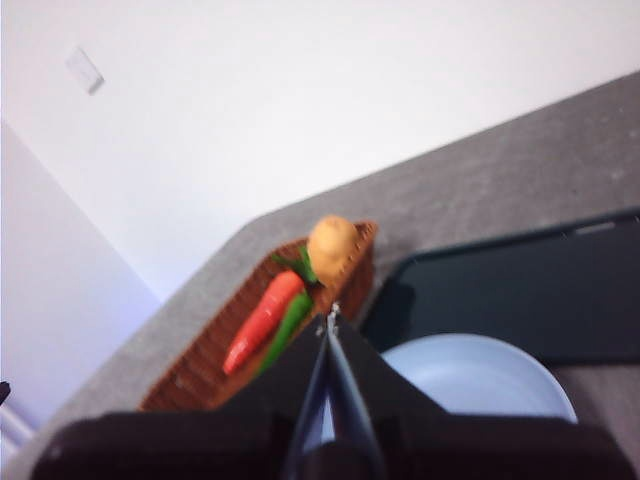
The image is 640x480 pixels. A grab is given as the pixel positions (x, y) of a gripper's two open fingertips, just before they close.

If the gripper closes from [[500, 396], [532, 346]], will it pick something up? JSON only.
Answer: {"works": true}

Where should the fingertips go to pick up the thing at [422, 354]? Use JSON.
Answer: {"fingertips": [[470, 389], [506, 330]]}

